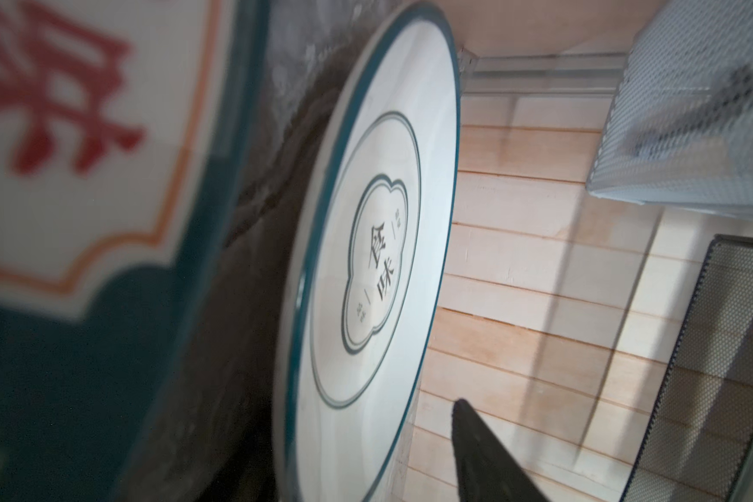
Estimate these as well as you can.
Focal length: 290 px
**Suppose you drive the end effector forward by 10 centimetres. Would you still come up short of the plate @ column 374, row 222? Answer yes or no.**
no

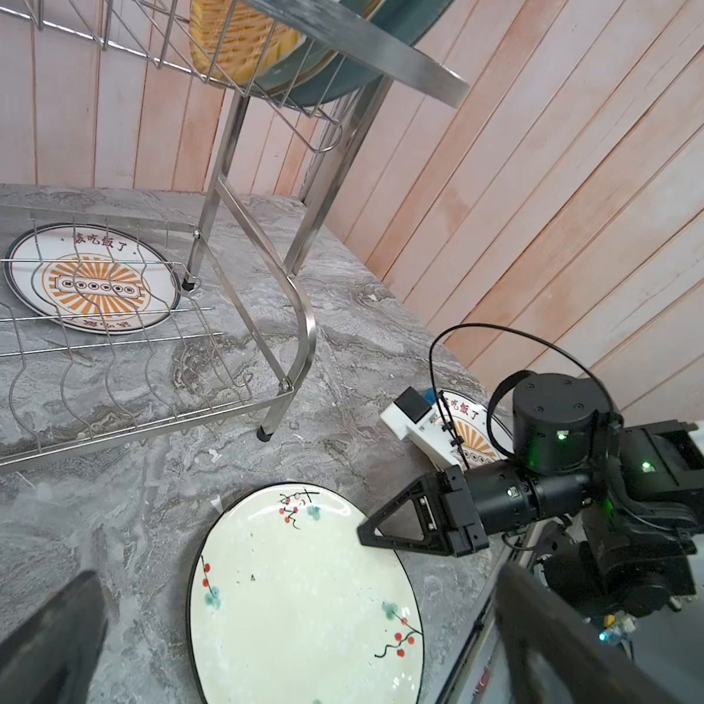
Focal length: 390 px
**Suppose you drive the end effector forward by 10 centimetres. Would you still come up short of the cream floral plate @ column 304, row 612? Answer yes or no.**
yes

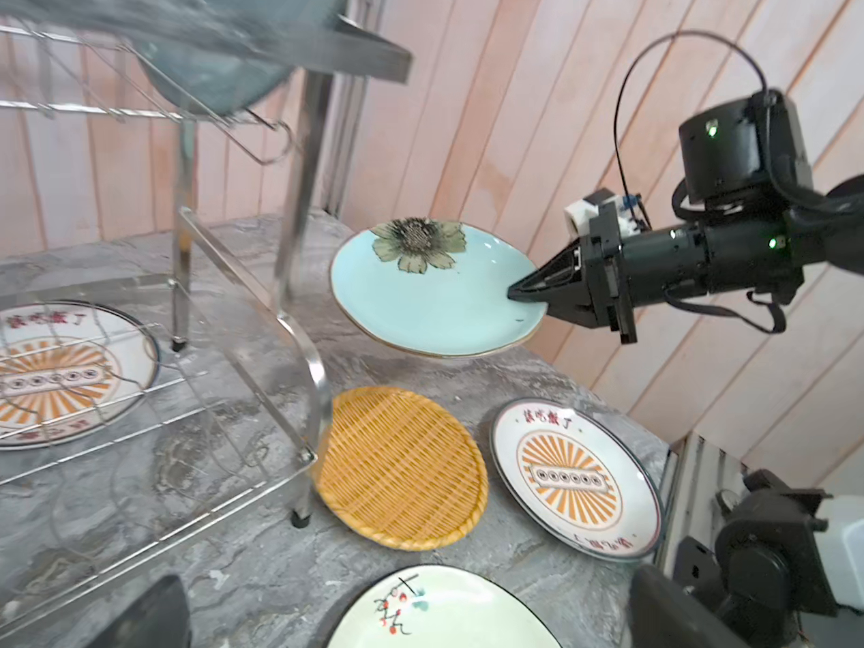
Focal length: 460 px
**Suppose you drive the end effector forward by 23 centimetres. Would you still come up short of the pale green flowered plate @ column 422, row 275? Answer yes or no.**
yes

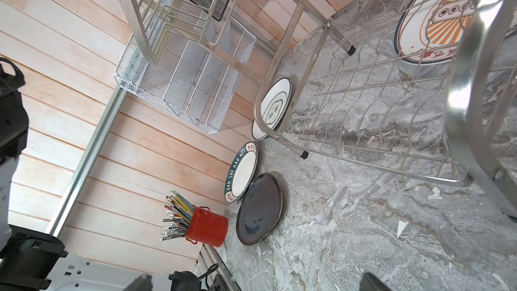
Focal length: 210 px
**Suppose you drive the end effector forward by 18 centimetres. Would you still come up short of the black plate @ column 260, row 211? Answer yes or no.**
yes

